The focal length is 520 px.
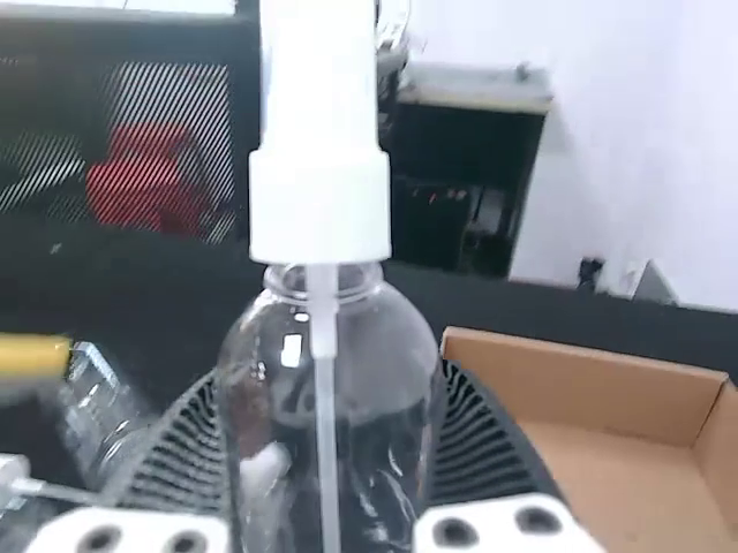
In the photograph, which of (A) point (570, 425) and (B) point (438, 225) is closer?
(A) point (570, 425)

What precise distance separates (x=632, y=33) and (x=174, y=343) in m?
1.458

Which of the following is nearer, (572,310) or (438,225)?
(572,310)

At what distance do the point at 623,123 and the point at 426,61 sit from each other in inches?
24.47

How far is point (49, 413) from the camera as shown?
0.959 feet

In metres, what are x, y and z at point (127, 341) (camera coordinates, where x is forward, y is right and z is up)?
(0.367, -0.164, -0.050)

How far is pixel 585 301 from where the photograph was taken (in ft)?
1.513

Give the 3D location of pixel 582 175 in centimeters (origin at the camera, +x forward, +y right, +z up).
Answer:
(158.0, 66.5, 28.4)

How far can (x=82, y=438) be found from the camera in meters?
0.273

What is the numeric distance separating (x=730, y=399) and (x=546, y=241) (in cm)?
148.1

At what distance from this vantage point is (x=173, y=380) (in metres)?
0.333

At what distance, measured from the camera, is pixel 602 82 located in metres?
1.458

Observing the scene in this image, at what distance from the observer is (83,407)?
0.951 ft

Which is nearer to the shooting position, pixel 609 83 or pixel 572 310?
pixel 572 310

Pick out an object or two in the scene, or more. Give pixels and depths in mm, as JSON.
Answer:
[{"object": "box", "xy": [600, 398], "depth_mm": 320}]

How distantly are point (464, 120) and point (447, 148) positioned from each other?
9.2 cm

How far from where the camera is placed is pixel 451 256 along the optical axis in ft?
5.342

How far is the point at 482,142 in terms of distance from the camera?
1.588m
